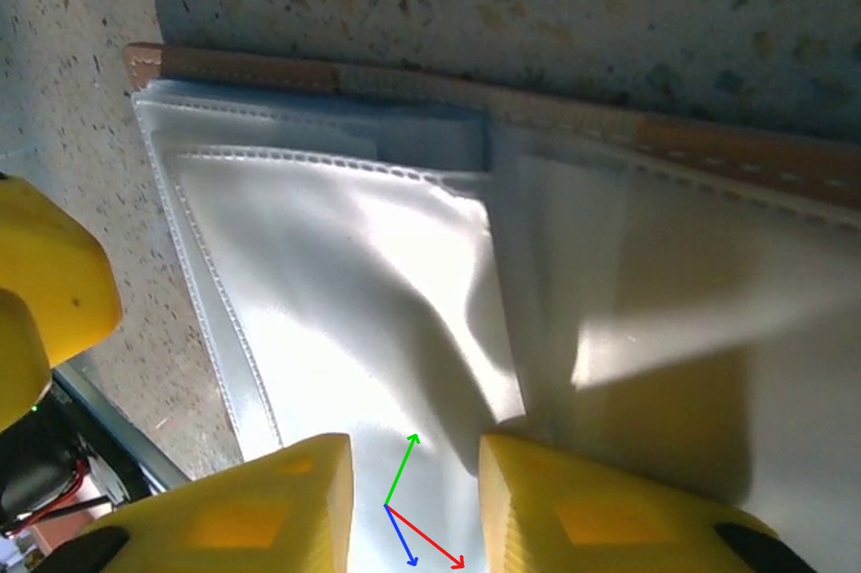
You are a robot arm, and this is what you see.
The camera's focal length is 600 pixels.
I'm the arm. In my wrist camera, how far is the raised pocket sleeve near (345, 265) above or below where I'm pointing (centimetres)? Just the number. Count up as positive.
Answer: 2.9
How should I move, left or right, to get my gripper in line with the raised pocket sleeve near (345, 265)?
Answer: left
